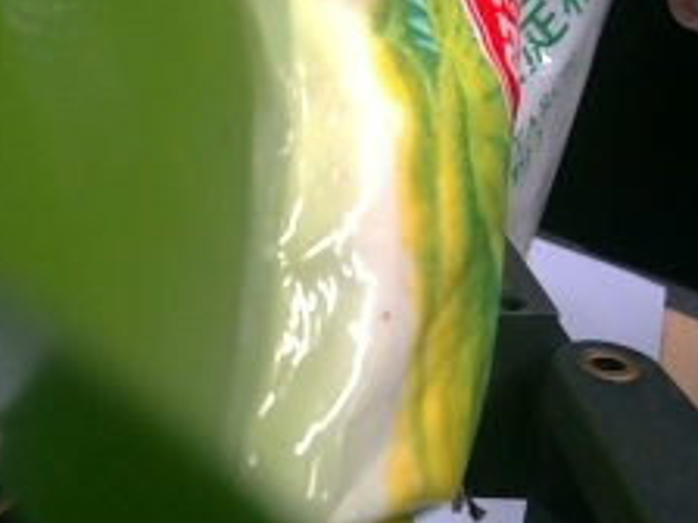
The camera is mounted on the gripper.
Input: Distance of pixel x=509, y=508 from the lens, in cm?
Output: around 29.7 cm
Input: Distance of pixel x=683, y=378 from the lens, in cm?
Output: around 39.9 cm
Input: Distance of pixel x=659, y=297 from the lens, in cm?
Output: around 42.3 cm
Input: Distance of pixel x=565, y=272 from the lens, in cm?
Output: around 42.8 cm
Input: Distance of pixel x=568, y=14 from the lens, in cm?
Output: around 11.6 cm
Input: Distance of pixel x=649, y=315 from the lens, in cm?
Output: around 41.0 cm
